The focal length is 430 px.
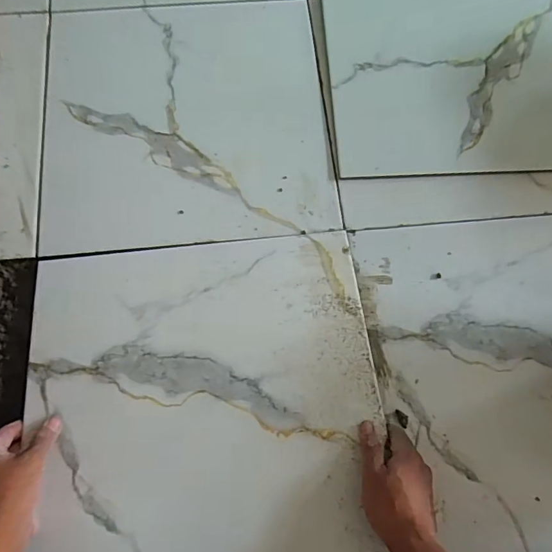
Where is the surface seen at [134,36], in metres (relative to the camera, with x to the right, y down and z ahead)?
(-0.217, -0.366, 0.659)

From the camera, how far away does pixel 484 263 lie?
1.868 feet

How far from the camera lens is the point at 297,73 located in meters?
0.65

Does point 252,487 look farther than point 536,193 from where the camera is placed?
No

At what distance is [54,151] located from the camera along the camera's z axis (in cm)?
59.5

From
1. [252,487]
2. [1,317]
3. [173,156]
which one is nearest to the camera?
[252,487]

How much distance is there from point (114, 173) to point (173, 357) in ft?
0.88

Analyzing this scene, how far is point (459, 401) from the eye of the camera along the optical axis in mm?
518

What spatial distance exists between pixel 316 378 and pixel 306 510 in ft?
0.44

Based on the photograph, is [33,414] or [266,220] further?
[266,220]

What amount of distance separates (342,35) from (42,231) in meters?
0.52

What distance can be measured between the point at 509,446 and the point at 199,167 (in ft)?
1.70

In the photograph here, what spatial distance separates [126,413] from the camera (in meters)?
0.47

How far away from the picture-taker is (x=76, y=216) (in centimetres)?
56.8

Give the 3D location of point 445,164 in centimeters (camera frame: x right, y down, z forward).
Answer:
(23.3, -15.4, 60.1)

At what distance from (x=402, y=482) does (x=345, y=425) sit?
3.26 inches

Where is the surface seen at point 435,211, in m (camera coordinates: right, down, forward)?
(0.214, -0.086, 0.584)

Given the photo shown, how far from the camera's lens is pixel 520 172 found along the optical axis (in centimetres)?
60.7

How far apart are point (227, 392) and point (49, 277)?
0.862 feet

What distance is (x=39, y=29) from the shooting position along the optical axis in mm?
657

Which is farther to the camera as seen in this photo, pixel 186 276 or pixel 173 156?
pixel 173 156

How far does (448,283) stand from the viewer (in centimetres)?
55.9

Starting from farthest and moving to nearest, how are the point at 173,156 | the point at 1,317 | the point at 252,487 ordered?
1. the point at 173,156
2. the point at 1,317
3. the point at 252,487
